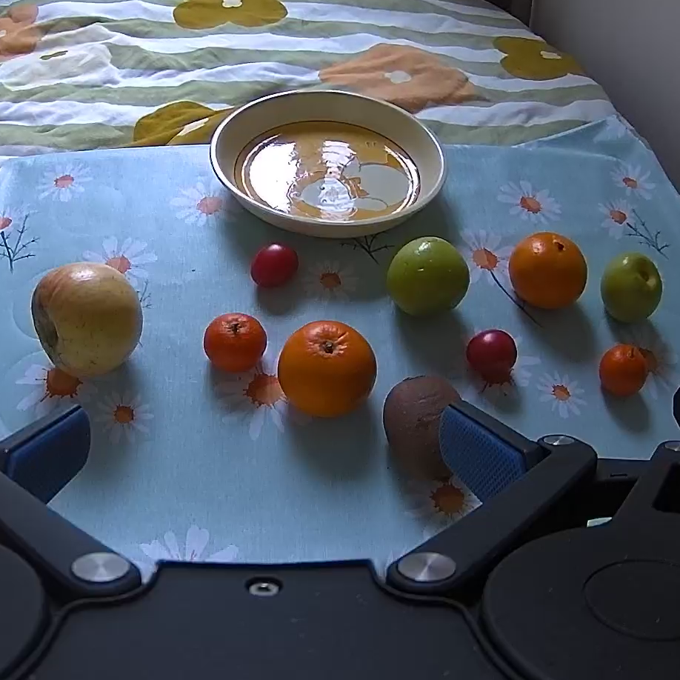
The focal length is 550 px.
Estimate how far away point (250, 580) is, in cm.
6.1
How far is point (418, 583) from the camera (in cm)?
5.7
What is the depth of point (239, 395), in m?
0.334
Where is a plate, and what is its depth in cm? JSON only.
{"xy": [327, 224], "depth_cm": 38.6}
